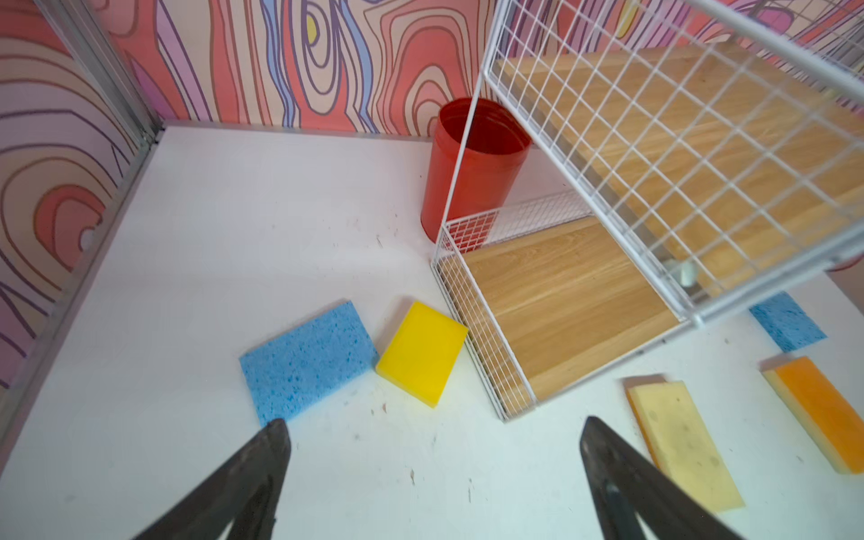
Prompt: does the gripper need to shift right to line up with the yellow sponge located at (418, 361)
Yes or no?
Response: no

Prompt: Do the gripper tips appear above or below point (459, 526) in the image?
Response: above

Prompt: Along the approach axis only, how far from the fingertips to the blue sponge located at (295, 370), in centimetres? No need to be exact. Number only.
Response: 17

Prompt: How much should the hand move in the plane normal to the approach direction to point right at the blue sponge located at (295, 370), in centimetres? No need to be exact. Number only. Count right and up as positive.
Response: [-14, -14]

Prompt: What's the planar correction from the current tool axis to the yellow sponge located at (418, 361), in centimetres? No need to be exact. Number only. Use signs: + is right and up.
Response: [-1, -14]

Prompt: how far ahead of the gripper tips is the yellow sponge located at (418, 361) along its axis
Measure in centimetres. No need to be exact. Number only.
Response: 18

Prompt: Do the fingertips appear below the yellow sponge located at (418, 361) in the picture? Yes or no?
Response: yes

